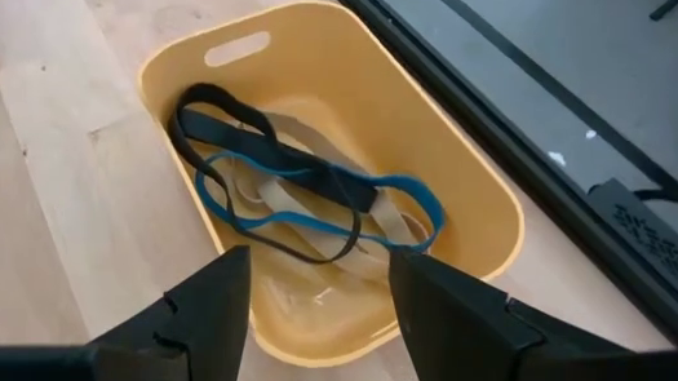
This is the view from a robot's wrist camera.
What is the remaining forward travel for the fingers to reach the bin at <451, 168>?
About 0.13 m
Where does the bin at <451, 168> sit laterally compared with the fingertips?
0.08 m right
